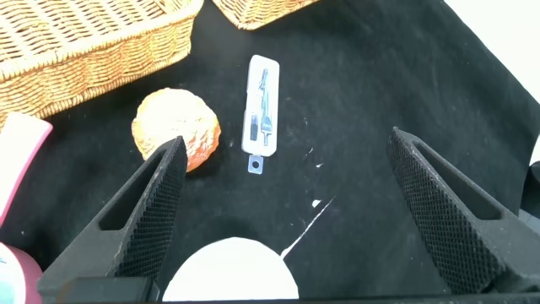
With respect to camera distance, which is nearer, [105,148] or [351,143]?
[105,148]

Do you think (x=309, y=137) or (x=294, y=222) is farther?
(x=309, y=137)

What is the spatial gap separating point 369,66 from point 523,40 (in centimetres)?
45.8

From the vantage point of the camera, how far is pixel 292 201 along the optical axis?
28.3 centimetres

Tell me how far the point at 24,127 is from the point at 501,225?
0.762 feet

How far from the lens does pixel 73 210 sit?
0.211m

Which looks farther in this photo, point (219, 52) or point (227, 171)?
point (219, 52)

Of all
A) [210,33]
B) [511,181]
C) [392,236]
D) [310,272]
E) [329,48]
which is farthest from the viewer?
[511,181]

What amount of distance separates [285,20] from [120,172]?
30.6 centimetres

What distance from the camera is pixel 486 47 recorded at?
2.023ft

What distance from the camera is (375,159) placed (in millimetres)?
350

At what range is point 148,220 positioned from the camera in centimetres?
8.3

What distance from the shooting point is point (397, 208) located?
13.06 inches

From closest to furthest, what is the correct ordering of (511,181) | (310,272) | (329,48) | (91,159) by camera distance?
1. (91,159)
2. (310,272)
3. (329,48)
4. (511,181)

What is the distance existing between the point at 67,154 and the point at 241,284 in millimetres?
177

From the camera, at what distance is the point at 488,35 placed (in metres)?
0.622

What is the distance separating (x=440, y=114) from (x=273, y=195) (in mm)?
345

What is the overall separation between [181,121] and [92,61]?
8.6cm

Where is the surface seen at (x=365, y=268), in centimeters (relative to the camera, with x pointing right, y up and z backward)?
(10.5, -12.3, -28.2)

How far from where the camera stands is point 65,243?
20.1 centimetres

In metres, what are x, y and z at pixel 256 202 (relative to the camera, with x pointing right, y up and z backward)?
(-0.009, -0.050, -0.268)

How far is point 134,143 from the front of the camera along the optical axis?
0.248m

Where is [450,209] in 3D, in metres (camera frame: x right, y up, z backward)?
(0.058, -0.018, -0.085)
